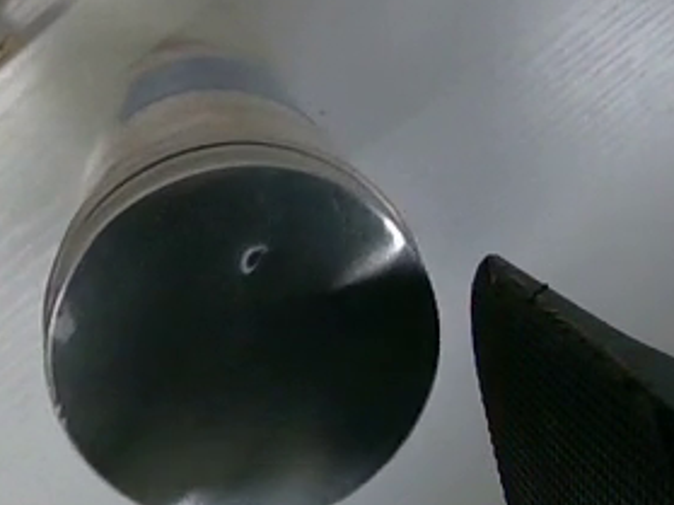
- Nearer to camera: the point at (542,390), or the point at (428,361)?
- The point at (542,390)
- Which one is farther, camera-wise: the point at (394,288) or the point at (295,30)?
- The point at (295,30)
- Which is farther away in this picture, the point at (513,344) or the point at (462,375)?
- The point at (462,375)
